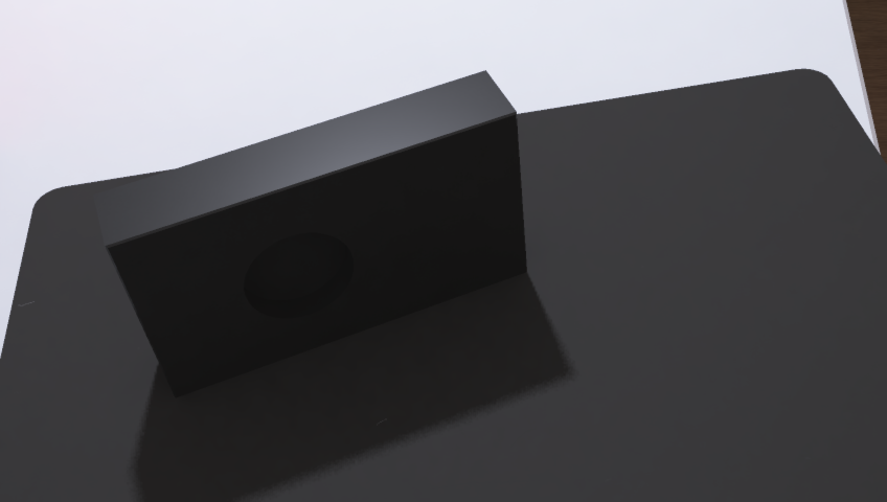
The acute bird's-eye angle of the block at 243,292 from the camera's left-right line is 21°.
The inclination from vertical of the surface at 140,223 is 90°.
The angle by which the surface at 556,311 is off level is 0°.
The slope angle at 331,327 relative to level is 90°.
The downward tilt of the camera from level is 45°.
